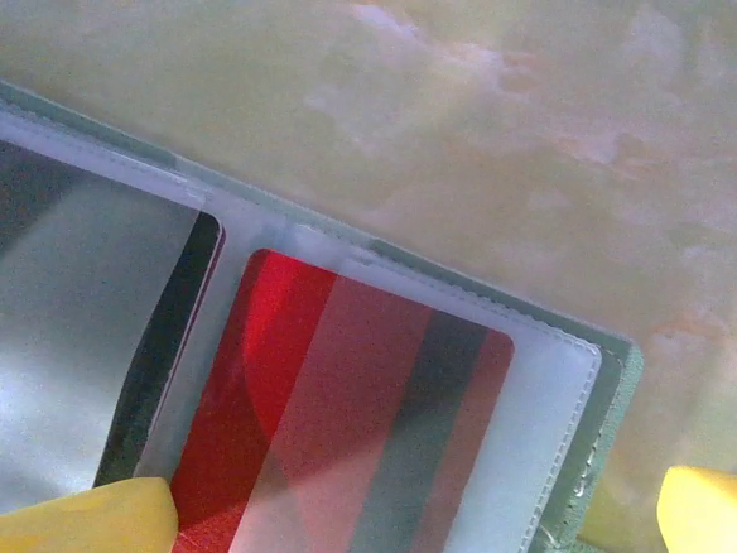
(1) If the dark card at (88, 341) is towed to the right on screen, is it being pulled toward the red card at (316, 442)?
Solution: yes
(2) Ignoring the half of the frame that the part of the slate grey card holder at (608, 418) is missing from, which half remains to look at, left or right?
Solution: right
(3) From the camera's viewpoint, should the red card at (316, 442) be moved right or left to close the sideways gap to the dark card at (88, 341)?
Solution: left
